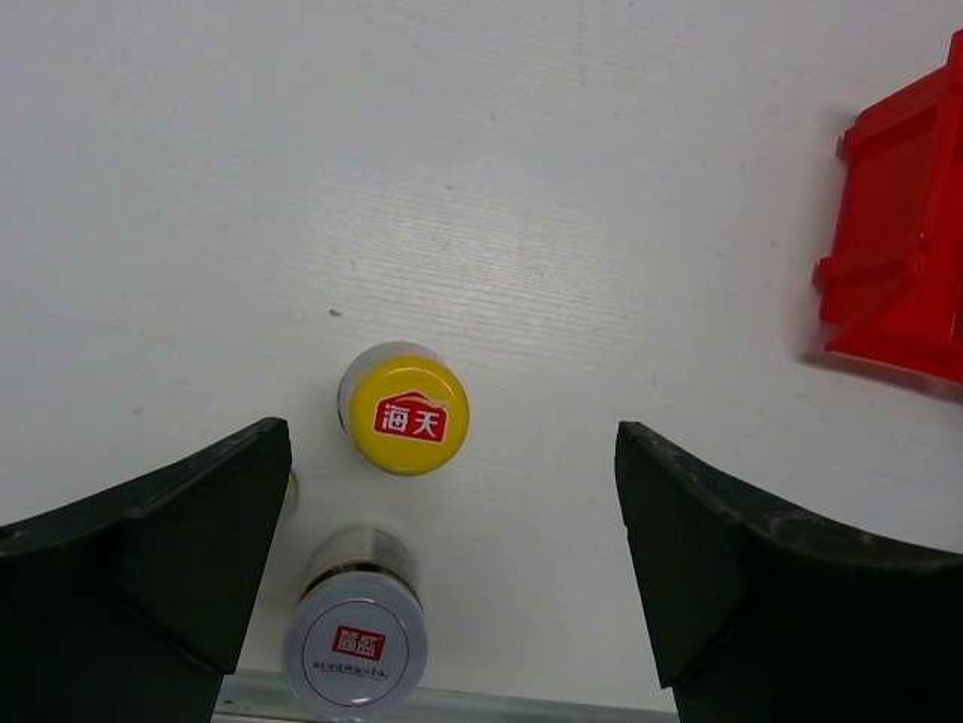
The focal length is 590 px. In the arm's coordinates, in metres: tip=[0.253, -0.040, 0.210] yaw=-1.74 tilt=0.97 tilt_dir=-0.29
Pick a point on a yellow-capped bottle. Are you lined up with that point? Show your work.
Yellow-capped bottle: pixel (404, 411)
Where the gripper would land, going straight down: (443, 432)
Error right in the picture ≈ -0.010 m
Error up in the picture ≈ 0.006 m
Picture right, in the arm's axes = (cos(yaw), sin(yaw)) = (cos(-1.74), sin(-1.74)) = (-0.168, -0.986)
Picture up, in the arm's axes = (-sin(yaw), cos(yaw)) = (0.986, -0.168)
Move = error right · picture right + error up · picture up = -0.010 · (-0.168, -0.986) + 0.006 · (0.986, -0.168) = (0.008, 0.009) m
Goal = tip + move = (0.253, -0.040) + (0.008, 0.009) = (0.261, -0.031) m
Distance to move = √(0.008² + 0.009²) = 0.012 m
Lined up (within 0.02 m)? 0.012 < 0.02, so yes
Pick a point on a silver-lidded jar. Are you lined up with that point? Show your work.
Silver-lidded jar: pixel (357, 648)
Where the gripper would land, going straight down: (443, 432)
Error right in the picture ≈ -0.022 m
Error up in the picture ≈ -0.092 m
Picture right, in the arm's axes = (cos(yaw), sin(yaw)) = (cos(-1.74), sin(-1.74)) = (-0.168, -0.986)
Picture up, in the arm's axes = (-sin(yaw), cos(yaw)) = (0.986, -0.168)
Move = error right · picture right + error up · picture up = -0.022 · (-0.168, -0.986) + (-0.092) · (0.986, -0.168) = (-0.087, 0.037) m
Goal = tip + move = (0.253, -0.040) + (-0.087, 0.037) = (0.166, -0.003) m
Distance to move = √((-0.087)² + 0.037²) = 0.095 m
Lined up (within 0.02 m)? 0.095 ≥ 0.02, so no
